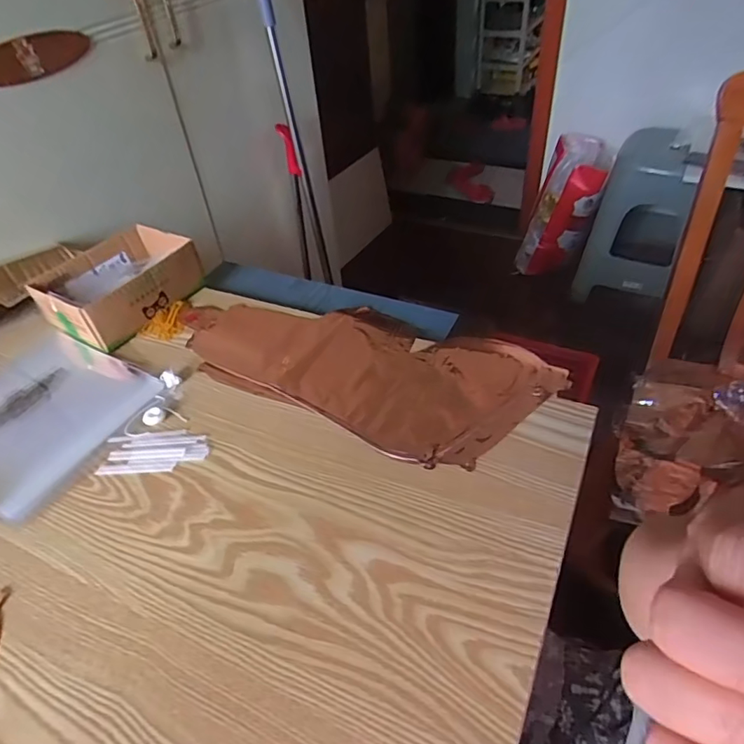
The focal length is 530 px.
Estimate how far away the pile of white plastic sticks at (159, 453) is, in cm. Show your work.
Endpoints: (104, 461), (209, 453)
Actual size ≈ 10.9 cm
Size in pixels = √((209 - 104)² + (461 - 453)²) = 105 px
Distance from the camera = focal length · actual size / size in pixels = 530 · 10.9 / 105 = 55.0 cm
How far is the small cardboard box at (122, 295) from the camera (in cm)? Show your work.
Endpoints: (50, 324), (192, 240)
Actual size ≈ 22.4 cm
Size in pixels = √((192 - 50)² + (324 - 240)²) = 165 px
Distance from the camera = focal length · actual size / size in pixels = 530 · 22.4 / 165 = 72.0 cm
